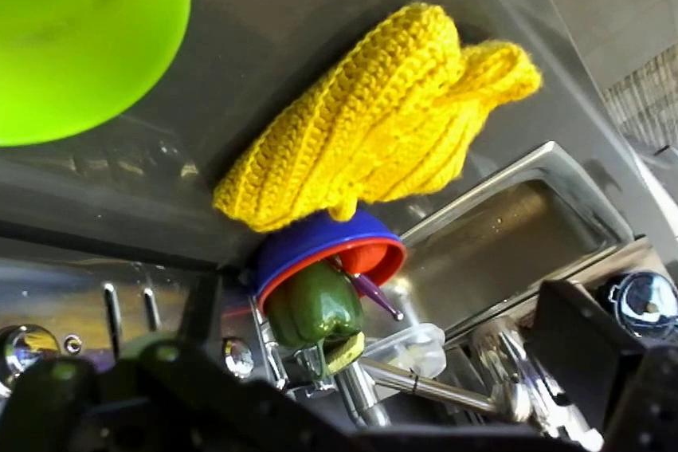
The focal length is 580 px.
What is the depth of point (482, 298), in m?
1.10
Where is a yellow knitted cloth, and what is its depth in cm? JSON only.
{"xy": [366, 142], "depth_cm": 36.0}
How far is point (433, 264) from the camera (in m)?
1.13
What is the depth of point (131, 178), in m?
0.37
